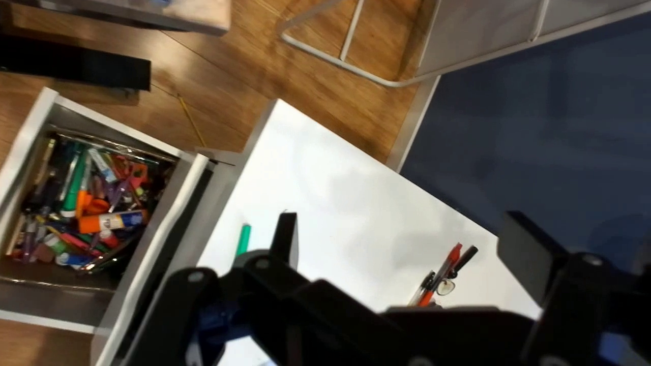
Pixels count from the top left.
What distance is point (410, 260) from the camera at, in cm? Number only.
52.8
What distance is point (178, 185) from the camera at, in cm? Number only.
52.5
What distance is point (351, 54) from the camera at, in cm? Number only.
128.5
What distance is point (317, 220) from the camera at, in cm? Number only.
44.3
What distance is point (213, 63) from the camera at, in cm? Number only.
105.8
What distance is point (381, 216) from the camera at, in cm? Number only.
49.2
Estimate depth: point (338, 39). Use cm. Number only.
125.2
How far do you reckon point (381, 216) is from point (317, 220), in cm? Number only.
9.6
